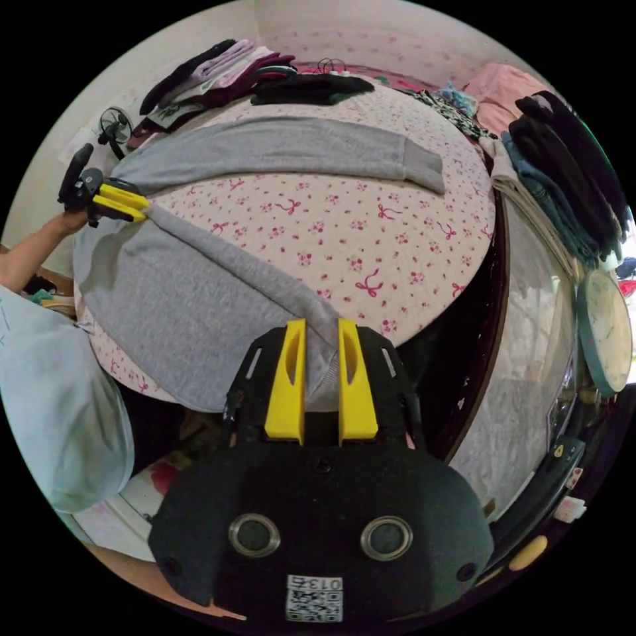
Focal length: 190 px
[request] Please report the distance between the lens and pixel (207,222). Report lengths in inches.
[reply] 8.8 inches
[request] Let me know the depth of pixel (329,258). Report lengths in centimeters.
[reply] 20.9 centimeters
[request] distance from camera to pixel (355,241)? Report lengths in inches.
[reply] 8.3 inches
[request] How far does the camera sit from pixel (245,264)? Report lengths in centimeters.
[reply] 19.5 centimeters
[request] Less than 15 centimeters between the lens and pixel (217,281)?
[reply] No
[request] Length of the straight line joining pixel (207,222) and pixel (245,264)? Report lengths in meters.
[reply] 0.120 meters
